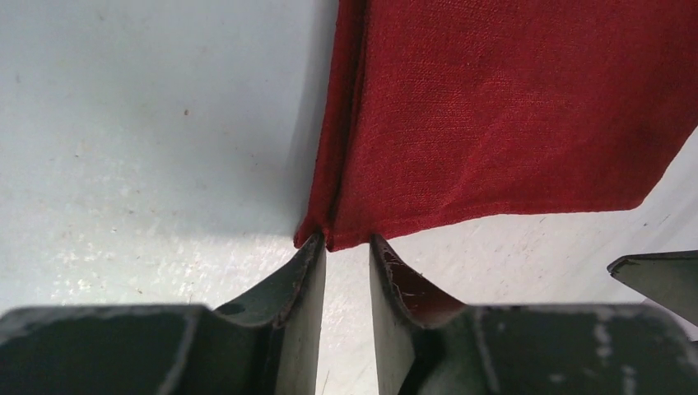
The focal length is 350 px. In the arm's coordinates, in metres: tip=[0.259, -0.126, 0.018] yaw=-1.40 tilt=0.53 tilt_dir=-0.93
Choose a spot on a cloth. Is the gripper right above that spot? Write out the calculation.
Cloth: at (512, 107)
Spot straight below the gripper: (344, 237)
Offset right in the picture ≈ 0.083 m
Offset up in the picture ≈ 0.042 m
Picture right, in the arm's axes = (cos(yaw), sin(yaw)) = (cos(-1.40), sin(-1.40)) = (0.170, -0.985)
Picture up, in the arm's axes = (-sin(yaw), cos(yaw)) = (0.985, 0.170)
Move = offset right · picture right + offset up · picture up = 0.083 · (0.170, -0.985) + 0.042 · (0.985, 0.170) = (0.055, -0.075) m
Goal = tip + move = (0.259, -0.126) + (0.055, -0.075) = (0.314, -0.201) m
Distance to move = √(0.055² + (-0.075)²) = 0.093 m
Lined up (within 0.02 m)? 0.093 ≥ 0.02, so no
